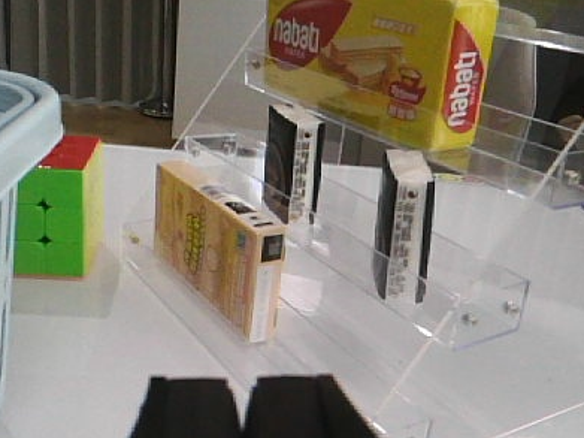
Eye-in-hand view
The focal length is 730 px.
The colour cube or the yellow nabati box at x=383, y=41: which one is nearer the camera?
Options: the colour cube | the yellow nabati box
the yellow nabati box
Determine the length of the tissue.
Options: 10 mm | 83 mm | 41 mm | 20 mm
83 mm
How far is the colour cube at x=56, y=205 to the pale yellow box at x=220, y=251?
Options: 134 mm | 201 mm | 89 mm | 59 mm
134 mm
How far apart, point to point, are the yellow nabati box at x=383, y=41 and the similar packet at x=293, y=160?
Options: 43 mm | 64 mm | 95 mm
95 mm
Which one is closer up, the tissue or the similar packet?
Options: the similar packet | the tissue
the tissue
